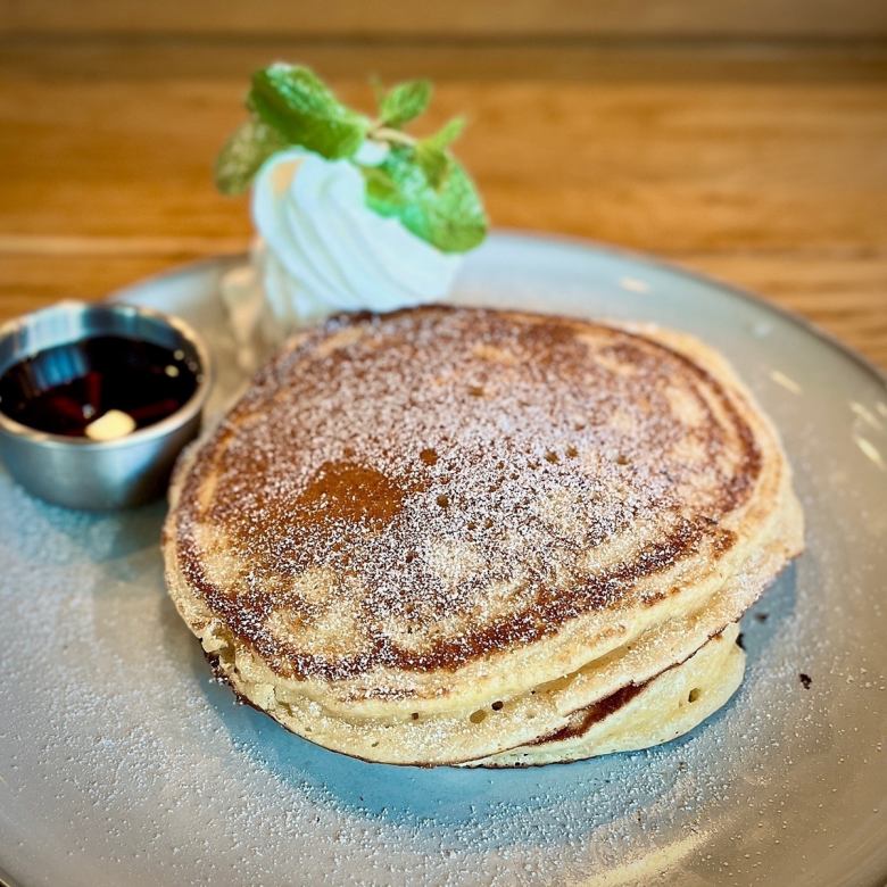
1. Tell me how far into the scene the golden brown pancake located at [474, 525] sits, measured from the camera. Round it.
About 35 cm
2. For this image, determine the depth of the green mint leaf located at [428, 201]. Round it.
About 42 cm
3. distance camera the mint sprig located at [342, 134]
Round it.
About 41 cm
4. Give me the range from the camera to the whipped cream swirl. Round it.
About 43 cm
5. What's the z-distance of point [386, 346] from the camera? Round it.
About 41 cm
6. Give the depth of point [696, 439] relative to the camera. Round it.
About 38 cm
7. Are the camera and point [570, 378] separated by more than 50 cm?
No
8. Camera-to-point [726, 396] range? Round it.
About 40 cm
